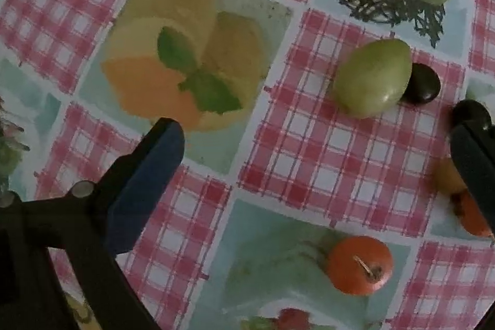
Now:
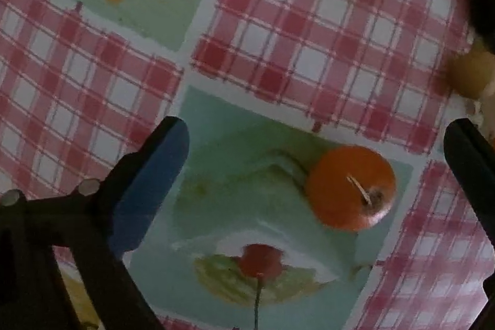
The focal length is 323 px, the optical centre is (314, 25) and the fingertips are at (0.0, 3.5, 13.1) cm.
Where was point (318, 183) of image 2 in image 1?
[334, 263]
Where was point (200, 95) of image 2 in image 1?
[245, 205]
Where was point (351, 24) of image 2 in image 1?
[355, 148]
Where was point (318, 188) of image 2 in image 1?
[334, 266]
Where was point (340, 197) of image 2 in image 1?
[350, 271]
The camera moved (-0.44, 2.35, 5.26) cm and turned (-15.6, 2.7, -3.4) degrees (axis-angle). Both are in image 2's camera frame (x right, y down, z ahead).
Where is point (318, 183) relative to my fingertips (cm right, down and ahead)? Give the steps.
Same point in image 1: (334, 263)
Lens distortion: too large to triangulate
Depth ≈ 11.2 cm
Right of the camera ≈ 0.2 cm
Down from the camera ≈ 6.0 cm
From the fingertips = (right, down, depth) − fingertips = (0.2, 6.0, 11.2) − (0.0, 3.5, 13.1) = (0.2, 2.5, -1.9) cm
Between the fingers? no
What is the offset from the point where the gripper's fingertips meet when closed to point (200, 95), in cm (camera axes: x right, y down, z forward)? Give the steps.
Same point in image 1: (245, 205)
Lens distortion: too large to triangulate
Depth ≈ 12.7 cm
Right of the camera ≈ -4.8 cm
Down from the camera ≈ 2.9 cm
From the fingertips = (right, down, depth) − fingertips = (-4.8, 2.9, 12.7) − (0.0, 3.5, 13.1) = (-4.8, -0.6, -0.4) cm
Between the fingers? maybe
